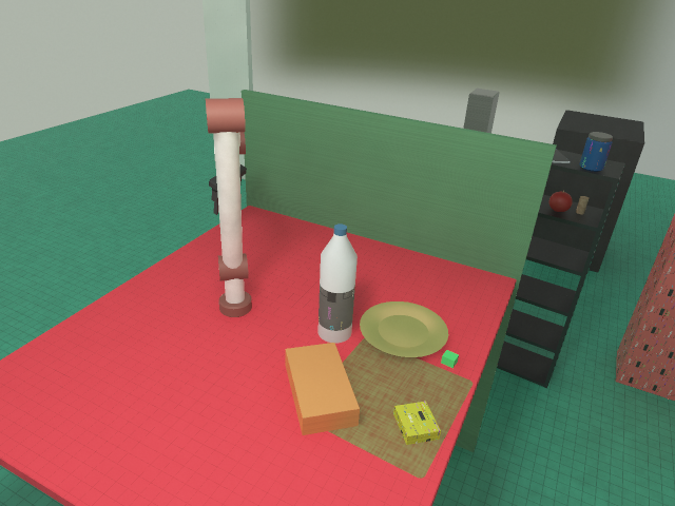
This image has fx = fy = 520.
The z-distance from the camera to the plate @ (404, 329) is 137cm.
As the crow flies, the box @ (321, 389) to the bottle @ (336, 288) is 25cm.
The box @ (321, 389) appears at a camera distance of 111cm.
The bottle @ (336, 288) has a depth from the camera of 123cm.
